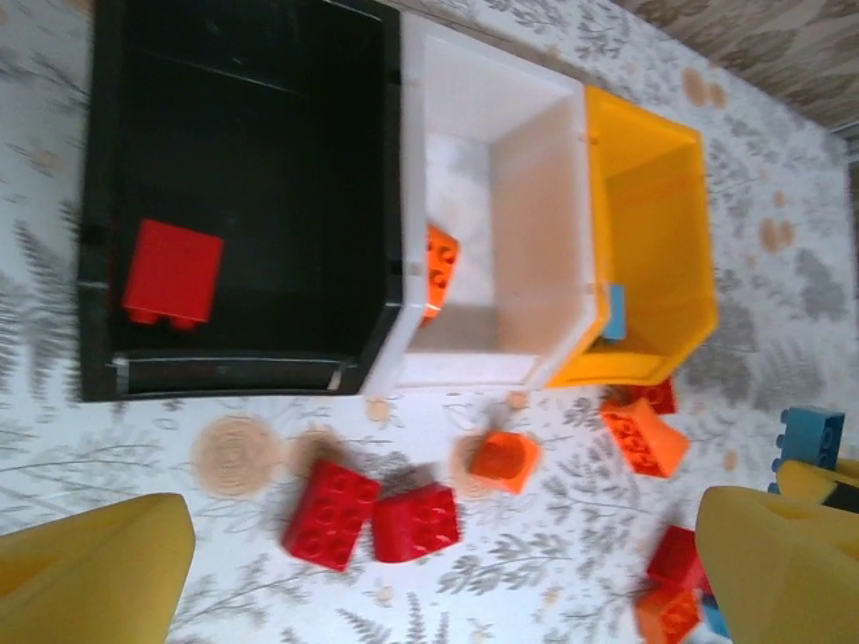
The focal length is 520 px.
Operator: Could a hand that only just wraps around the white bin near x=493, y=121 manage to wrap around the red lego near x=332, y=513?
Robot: yes
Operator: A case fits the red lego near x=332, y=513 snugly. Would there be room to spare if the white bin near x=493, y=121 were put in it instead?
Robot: no
